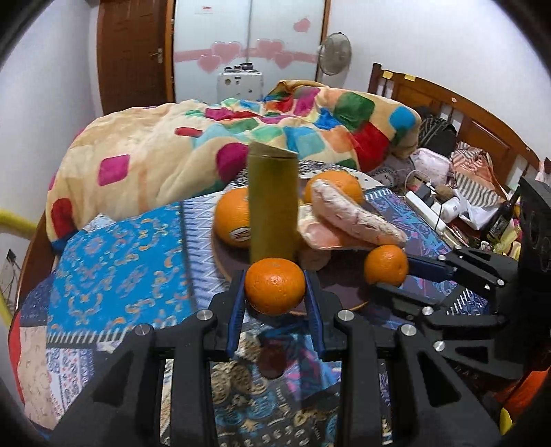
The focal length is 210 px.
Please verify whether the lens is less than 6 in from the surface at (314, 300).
yep
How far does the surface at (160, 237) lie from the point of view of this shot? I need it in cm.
22.2 cm
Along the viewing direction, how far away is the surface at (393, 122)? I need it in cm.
53.5 cm
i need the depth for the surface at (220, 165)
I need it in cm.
41.7 cm
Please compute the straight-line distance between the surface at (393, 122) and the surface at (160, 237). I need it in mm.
676 mm
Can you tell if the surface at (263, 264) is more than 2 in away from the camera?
yep
